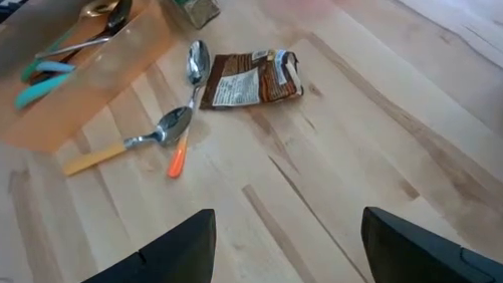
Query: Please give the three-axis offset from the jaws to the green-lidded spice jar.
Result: 0.090 metres to the left; 0.101 metres up; 0.372 metres forward
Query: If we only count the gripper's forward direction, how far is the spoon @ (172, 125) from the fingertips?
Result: roughly 0.271 metres
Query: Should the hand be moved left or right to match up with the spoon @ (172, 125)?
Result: left
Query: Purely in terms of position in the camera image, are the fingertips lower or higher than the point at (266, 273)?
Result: higher
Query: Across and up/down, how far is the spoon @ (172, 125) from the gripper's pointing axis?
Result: 0.118 metres to the left; 0.028 metres down
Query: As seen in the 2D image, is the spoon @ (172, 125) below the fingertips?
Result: no
